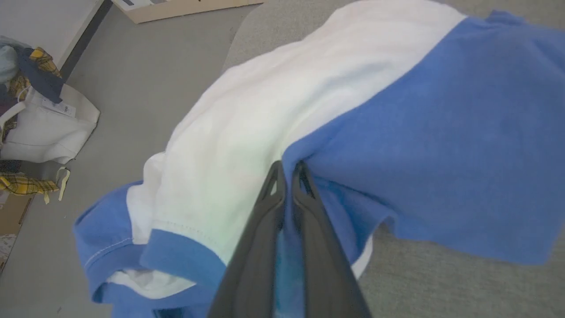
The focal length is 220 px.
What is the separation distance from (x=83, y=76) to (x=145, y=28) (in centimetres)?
43.1

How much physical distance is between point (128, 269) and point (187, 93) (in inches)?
29.34

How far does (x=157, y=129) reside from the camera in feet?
2.52

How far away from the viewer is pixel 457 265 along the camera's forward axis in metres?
0.10

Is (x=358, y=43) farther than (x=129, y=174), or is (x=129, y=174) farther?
(x=129, y=174)

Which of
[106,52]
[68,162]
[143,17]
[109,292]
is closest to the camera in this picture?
[109,292]

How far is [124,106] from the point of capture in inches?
34.30

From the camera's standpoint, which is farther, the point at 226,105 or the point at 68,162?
the point at 68,162

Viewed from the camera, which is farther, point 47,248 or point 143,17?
point 143,17

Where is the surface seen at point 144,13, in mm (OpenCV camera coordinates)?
(-625, -636, 959)

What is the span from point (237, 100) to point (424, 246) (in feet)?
0.42

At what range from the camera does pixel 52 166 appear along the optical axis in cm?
88.8

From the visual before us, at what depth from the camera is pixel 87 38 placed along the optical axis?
1143 mm

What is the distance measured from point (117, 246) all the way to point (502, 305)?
0.710 feet

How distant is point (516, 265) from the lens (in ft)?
0.31

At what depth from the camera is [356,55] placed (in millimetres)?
114

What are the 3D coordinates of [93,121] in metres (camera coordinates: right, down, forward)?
(-0.773, -0.127, 0.866)

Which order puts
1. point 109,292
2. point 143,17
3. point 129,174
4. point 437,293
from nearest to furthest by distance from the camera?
1. point 437,293
2. point 109,292
3. point 129,174
4. point 143,17

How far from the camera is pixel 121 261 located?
13.5 cm

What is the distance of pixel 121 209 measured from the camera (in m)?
0.15

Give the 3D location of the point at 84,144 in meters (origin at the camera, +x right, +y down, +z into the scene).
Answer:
(-0.822, -0.033, 0.875)

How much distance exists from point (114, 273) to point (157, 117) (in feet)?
2.52

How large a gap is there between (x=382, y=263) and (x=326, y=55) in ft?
0.38
